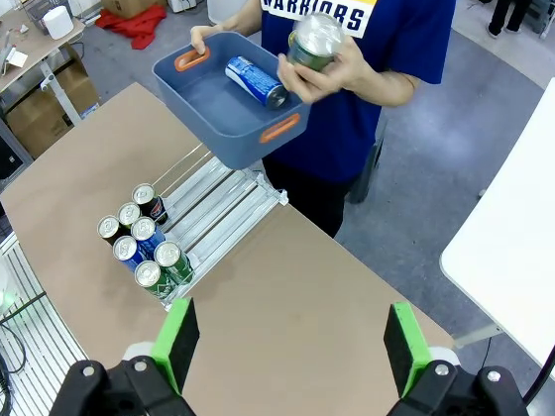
the blue-and-white can at column 258, row 81 distance from lens (cm) = 63.5
the surface at column 141, row 260 camera depth (cm) = 68.3
the surface at column 551, row 313 depth value (cm) = 70.1
more distant of the surface at column 429, row 106 / the surface at column 396, row 9 = surface at column 429, row 106
farther item, the surface at column 73, row 264 vs the surface at column 484, row 87 = surface at column 484, row 87
depth of the surface at column 125, row 9 (cm) = 257.7
